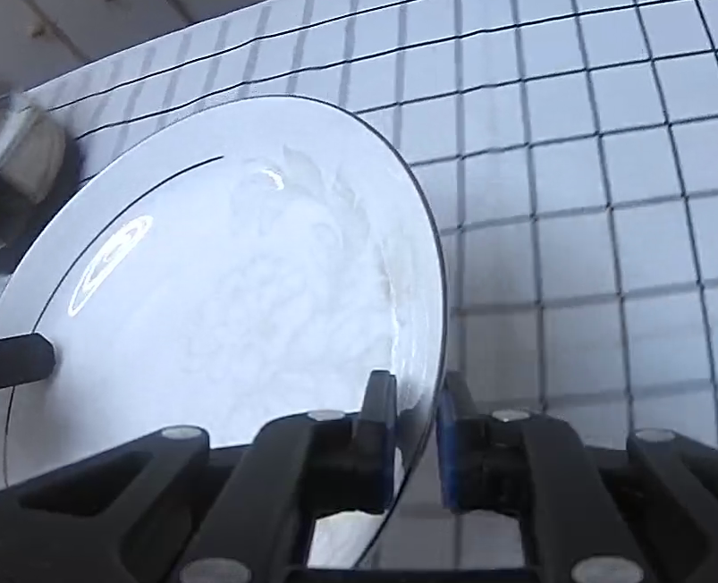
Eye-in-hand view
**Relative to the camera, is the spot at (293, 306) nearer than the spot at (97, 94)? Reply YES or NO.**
YES

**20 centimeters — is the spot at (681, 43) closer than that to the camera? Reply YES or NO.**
NO

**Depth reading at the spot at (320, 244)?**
19 centimeters

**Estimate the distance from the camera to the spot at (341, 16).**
45 centimeters

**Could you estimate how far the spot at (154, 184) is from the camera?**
23 centimeters

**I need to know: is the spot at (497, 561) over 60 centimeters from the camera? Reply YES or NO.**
NO

